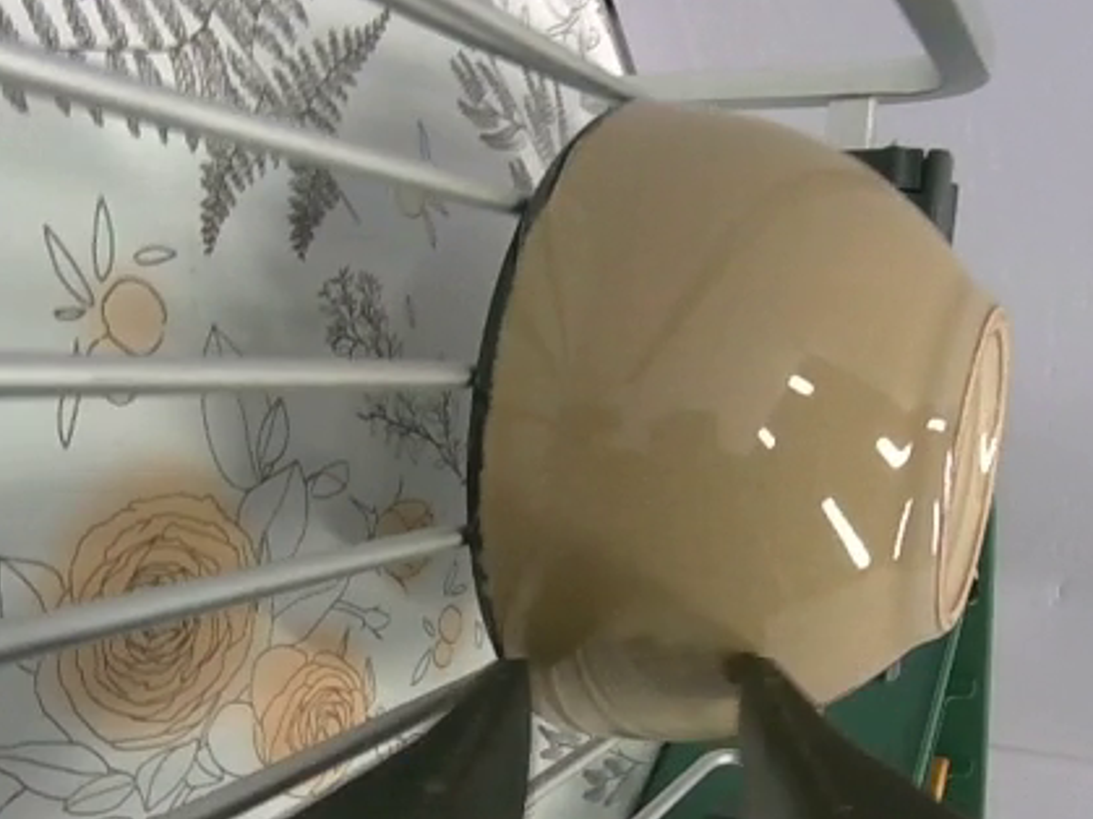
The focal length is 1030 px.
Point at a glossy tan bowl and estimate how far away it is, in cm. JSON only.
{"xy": [739, 410], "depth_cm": 13.4}
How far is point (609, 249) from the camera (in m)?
0.136
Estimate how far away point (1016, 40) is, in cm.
26.9
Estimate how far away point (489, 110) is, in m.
0.211
